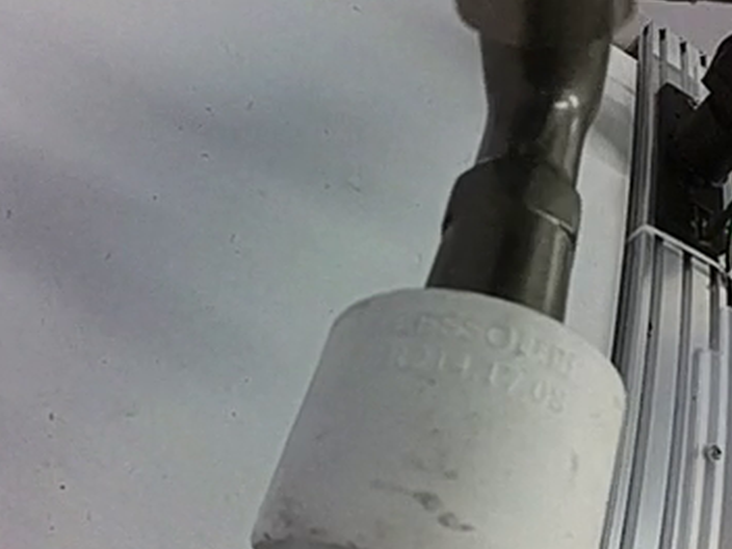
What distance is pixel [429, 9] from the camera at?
It's about 23.5 in away.
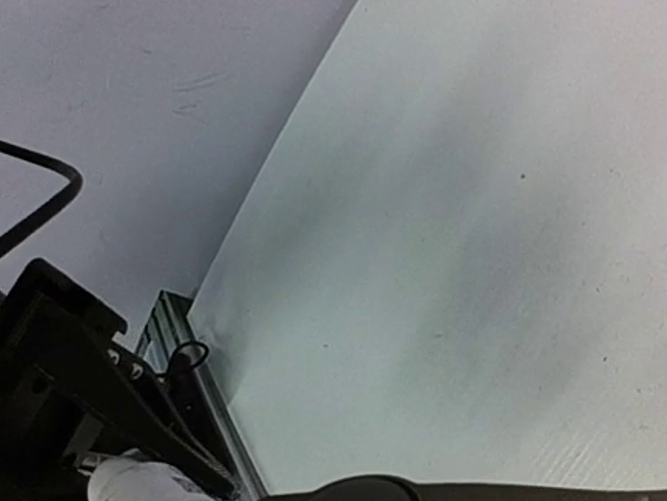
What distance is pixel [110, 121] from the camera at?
It's about 21.3 in away.
